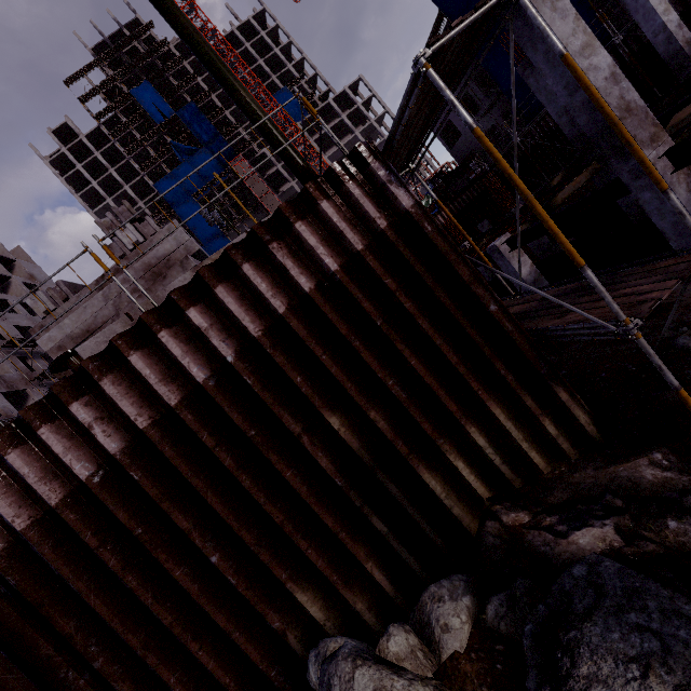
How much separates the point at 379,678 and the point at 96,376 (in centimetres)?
490

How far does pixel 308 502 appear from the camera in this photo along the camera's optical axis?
504 cm

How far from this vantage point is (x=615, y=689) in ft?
8.96

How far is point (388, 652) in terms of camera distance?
3.78 meters

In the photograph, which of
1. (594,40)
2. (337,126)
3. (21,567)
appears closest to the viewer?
(21,567)

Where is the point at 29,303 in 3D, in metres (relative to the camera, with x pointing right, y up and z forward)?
(-6.87, 0.90, 7.52)

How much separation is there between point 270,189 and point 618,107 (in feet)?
206

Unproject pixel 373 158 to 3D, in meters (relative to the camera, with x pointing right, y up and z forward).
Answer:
(0.42, 2.84, 5.24)

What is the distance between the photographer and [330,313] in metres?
5.12

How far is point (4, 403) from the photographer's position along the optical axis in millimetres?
27781

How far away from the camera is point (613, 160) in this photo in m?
6.66

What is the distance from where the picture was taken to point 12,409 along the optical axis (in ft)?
91.7

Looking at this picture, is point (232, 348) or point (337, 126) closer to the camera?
point (232, 348)

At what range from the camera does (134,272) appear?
307 inches

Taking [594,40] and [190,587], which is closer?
[190,587]

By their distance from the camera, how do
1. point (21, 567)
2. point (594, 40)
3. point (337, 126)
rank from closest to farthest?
point (21, 567)
point (594, 40)
point (337, 126)

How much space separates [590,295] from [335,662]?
6047 mm

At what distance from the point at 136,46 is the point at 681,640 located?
336ft

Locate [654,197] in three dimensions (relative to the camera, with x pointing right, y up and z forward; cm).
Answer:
(585, 281, 653)

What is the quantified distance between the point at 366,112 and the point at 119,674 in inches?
3133

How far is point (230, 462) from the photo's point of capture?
16.1 feet

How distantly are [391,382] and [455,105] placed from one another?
141 inches
